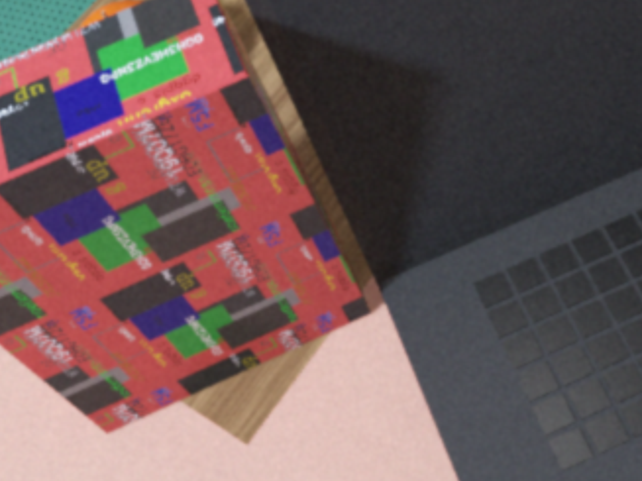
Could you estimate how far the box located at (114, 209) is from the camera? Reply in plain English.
The depth at the box located at (114, 209) is 45.9 centimetres.
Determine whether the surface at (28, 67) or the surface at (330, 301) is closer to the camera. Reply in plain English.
Of the surface at (28, 67) and the surface at (330, 301), the camera is closer to the surface at (28, 67).
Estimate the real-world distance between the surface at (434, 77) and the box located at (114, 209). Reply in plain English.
Between the surface at (434, 77) and the box located at (114, 209), the distance is 15.5 centimetres.
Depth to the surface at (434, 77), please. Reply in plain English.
The surface at (434, 77) has a depth from the camera of 49.9 centimetres.
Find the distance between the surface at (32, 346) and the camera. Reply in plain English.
The camera sees the surface at (32, 346) at a depth of 51.6 centimetres.
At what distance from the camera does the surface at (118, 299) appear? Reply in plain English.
From the lens, the surface at (118, 299) is about 50.9 centimetres away.
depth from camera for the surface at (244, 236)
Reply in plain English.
The z-distance from the camera to the surface at (244, 236) is 50.2 centimetres.
